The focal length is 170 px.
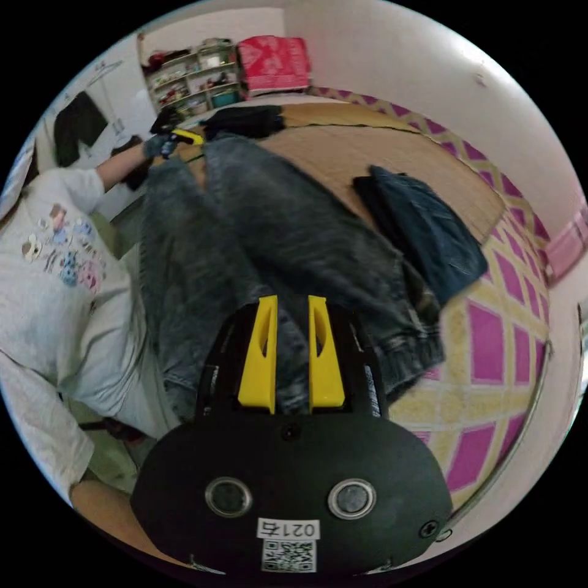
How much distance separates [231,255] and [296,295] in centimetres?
13.9

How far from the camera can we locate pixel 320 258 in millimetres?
285

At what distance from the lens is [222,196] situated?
362 millimetres

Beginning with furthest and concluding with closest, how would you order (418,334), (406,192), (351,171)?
(351,171) > (406,192) > (418,334)

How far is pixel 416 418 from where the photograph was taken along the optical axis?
0.20 m

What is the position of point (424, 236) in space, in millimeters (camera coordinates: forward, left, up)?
(281, -265, 126)

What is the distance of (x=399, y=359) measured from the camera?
0.738ft

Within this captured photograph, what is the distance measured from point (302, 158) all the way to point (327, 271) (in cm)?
46.7

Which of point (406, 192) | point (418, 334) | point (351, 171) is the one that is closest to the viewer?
point (418, 334)

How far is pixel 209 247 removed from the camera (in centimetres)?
30.1

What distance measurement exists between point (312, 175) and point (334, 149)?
0.866ft

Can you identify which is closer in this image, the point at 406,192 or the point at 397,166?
the point at 406,192

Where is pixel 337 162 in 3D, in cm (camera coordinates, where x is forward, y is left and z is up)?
(46.4, -14.4, 45.4)

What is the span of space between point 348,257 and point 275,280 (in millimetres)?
130

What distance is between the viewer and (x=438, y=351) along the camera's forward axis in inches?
8.29

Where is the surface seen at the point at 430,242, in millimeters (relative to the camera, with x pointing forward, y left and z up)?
(276, -275, 113)

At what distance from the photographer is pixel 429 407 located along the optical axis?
20.9 centimetres

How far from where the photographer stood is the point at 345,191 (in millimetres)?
390

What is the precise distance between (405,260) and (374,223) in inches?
4.63

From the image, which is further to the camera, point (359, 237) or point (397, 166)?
point (397, 166)

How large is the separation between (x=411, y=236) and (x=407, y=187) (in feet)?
0.52

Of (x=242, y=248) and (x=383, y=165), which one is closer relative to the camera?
(x=242, y=248)

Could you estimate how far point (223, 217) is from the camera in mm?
333
